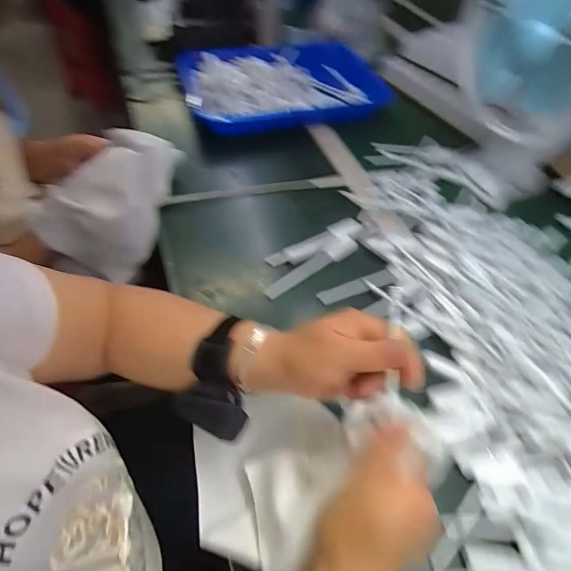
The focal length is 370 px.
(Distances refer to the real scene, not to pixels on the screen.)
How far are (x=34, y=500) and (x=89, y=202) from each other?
34.5 centimetres

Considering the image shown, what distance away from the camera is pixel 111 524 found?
273 mm

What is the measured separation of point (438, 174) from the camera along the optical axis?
0.590 metres

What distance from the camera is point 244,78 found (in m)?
0.728

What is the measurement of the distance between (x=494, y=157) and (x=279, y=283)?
427 millimetres

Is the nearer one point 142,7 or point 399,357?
point 399,357

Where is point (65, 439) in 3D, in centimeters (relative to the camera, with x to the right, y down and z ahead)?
(-15.9, 11.1, 26.3)

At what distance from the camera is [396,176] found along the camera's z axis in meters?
0.589

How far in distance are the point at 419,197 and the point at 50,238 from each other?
517 mm

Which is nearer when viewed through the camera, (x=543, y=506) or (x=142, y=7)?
(x=543, y=506)

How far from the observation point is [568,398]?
0.345 meters

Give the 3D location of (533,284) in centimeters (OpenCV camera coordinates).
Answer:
(29.2, -0.2, 43.4)

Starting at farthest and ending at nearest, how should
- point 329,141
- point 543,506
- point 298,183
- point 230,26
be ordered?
point 230,26 > point 329,141 > point 298,183 > point 543,506

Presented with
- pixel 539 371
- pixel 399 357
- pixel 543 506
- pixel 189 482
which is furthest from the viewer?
pixel 189 482

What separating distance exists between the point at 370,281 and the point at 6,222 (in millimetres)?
506

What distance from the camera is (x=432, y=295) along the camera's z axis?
43.7 centimetres

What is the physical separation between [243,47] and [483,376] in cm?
76.0

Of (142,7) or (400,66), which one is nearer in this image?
(400,66)

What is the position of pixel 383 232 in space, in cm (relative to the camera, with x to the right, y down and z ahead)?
(13.5, -7.4, 50.4)

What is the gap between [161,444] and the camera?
0.488m

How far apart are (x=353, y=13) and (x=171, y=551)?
106.4 cm

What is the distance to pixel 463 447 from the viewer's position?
0.345m

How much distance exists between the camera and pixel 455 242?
1.526 feet
